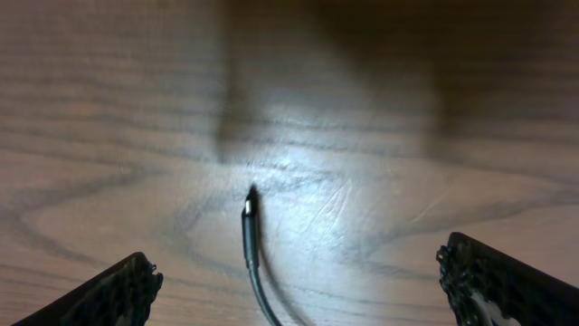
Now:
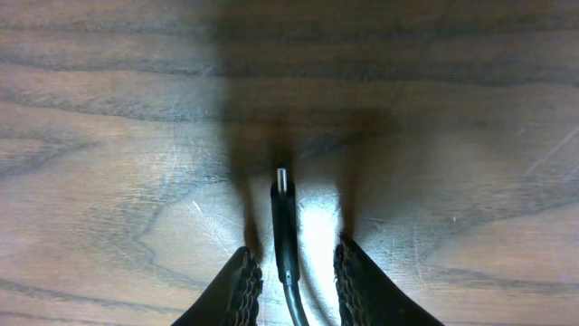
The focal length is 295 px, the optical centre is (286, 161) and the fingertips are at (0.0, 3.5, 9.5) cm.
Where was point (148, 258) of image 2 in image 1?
[187, 245]
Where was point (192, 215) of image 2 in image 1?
[220, 220]
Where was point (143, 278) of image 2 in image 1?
[181, 259]
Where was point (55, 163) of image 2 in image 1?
[138, 181]
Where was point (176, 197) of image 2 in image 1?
[212, 208]
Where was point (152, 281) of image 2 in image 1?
[186, 262]
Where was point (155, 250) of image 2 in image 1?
[192, 240]
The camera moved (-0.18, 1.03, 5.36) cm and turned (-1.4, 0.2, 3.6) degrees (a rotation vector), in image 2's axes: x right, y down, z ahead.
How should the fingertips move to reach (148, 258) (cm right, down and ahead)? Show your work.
Match in image 1: (187, 245)
Lens distortion: small
With the camera's turn undone = (187, 245) rotated by (1.4, -0.2, -3.6) degrees = (192, 243)
Parallax in x = 192 - 148 = 44 px
Pixels from centre = 192 - 286 = -94 px
Depth = (focal length * move right - pixels from centre * move ahead) / parallax = (295 * (-0.18) - (-94) * 5.36) / 44 = (-53.1 - (-503.84)) / 44 = 450.74 / 44 = 10.2 cm
Right of the camera = (x - centre x) * depth / focal length = (148 - 286) * 10.2 / 295 = -4.8 cm
Down from the camera = (y - centre y) * depth / focal length = (258 - 161) * 10.2 / 295 = 3.4 cm
From the fingertips = (right, down, depth) - fingertips = (-4.8, 3.4, 10.2) - (0.0, 3.5, 9.5) = (-4.8, -0.1, 0.7) cm
Would the fingertips close on that exact spot? maybe
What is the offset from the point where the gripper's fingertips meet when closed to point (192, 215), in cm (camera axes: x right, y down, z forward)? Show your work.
Match in image 1: (220, 220)
Lens distortion: small
With the camera's turn undone = (220, 220) rotated by (1.4, -0.2, -3.6) degrees = (223, 217)
Parallax in x = 223 - 192 = 31 px
Pixels from centre = 223 - 286 = -63 px
Depth = (focal length * move right - pixels from centre * move ahead) / parallax = (295 * (-0.18) - (-63) * 5.36) / 31 = (-53.1 - (-337.68)) / 31 = 284.58 / 31 = 9.2 cm
Right of the camera = (x - centre x) * depth / focal length = (192 - 286) * 9.2 / 295 = -2.9 cm
Down from the camera = (y - centre y) * depth / focal length = (215 - 161) * 9.2 / 295 = 1.7 cm
From the fingertips = (right, down, depth) - fingertips = (-2.9, 1.7, 9.2) - (0.0, 3.5, 9.5) = (-2.9, -1.8, -0.3) cm
Would the fingertips close on that exact spot? maybe
